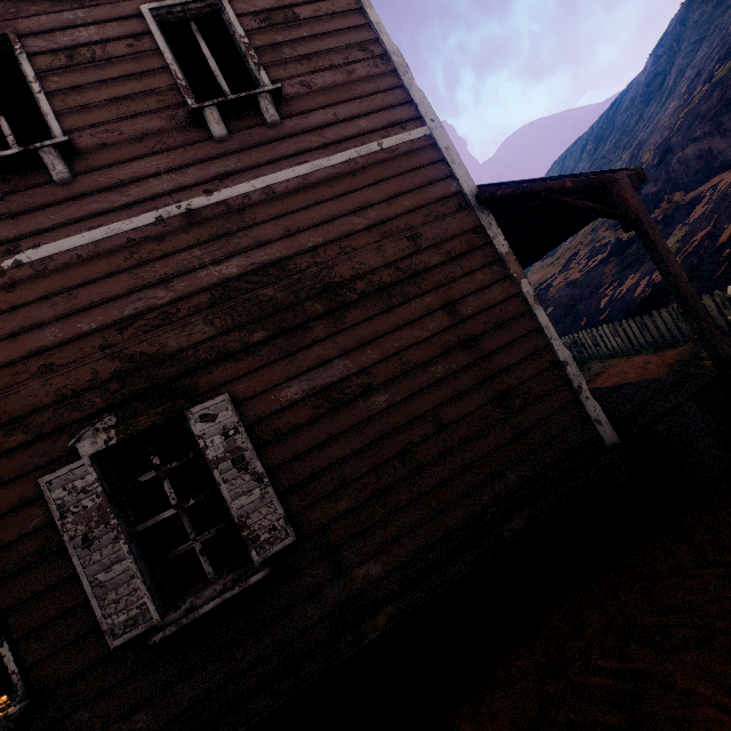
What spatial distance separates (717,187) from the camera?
13.5m

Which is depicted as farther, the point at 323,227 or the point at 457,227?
the point at 457,227

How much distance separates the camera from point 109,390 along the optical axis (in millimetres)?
3031

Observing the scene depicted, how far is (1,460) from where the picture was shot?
280cm

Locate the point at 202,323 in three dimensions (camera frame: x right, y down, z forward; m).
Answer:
(-1.45, -0.37, 3.26)

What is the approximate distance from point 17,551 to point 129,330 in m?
1.82

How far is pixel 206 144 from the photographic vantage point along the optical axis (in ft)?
11.8

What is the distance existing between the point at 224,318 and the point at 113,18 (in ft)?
10.7

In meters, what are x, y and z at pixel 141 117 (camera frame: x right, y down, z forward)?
(-2.16, -2.39, 3.51)

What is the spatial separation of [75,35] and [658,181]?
23616 millimetres

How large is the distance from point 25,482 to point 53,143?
2.84 metres

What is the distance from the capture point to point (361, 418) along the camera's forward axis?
339 centimetres

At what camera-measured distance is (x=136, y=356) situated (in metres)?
3.11

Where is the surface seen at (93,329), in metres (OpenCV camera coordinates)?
(-2.29, -0.30, 3.08)

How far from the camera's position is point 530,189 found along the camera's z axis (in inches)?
160

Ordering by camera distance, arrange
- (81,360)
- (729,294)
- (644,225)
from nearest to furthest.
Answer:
(81,360)
(644,225)
(729,294)

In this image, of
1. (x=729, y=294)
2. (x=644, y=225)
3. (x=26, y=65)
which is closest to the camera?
(x=26, y=65)

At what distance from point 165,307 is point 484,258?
10.6ft

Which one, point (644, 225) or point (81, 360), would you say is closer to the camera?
point (81, 360)

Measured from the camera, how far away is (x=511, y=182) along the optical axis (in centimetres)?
427

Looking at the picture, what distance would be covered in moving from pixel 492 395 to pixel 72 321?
386 cm

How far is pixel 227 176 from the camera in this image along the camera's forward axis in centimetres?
357
